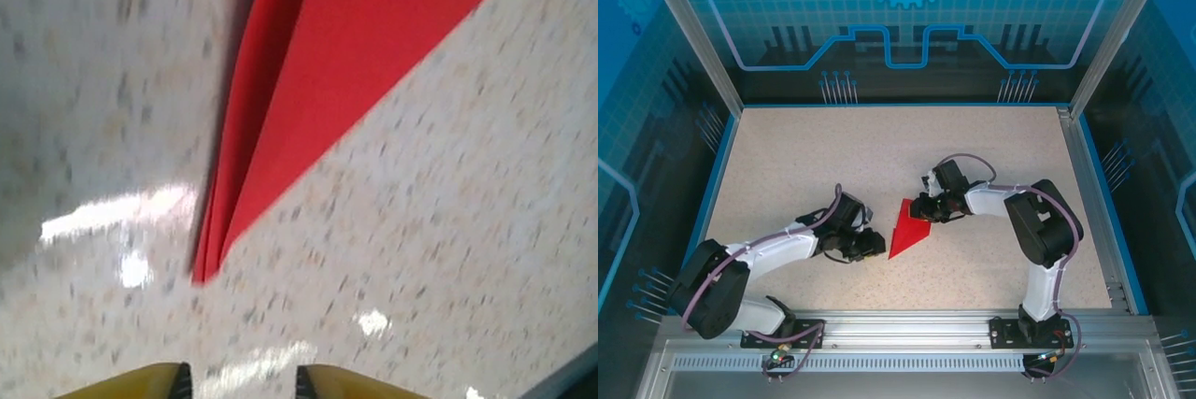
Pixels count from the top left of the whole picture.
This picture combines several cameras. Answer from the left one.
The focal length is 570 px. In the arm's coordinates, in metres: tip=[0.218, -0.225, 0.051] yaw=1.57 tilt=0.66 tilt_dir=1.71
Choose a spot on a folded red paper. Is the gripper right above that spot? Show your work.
Folded red paper: at (352, 22)
Where the gripper would land: (124, 279)
Offset right in the picture ≈ 0.065 m
Offset up in the picture ≈ 0.050 m
Picture right, in the arm's axes = (cos(yaw), sin(yaw)) = (cos(1.57), sin(1.57)) = (0.001, 1.000)
Picture up, in the arm's axes = (-sin(yaw), cos(yaw)) = (-1.000, 0.001)
Move = offset right · picture right + offset up · picture up = 0.065 · (0.001, 1.000) + 0.050 · (-1.000, 0.001) = (-0.050, 0.065) m
New position = tip + move = (0.218, -0.225) + (-0.050, 0.065) = (0.168, -0.160) m
Length of the move = √((-0.050)² + 0.065²) = 0.082 m
Lined up (within 0.02 m)? 0.082 ≥ 0.02, so no
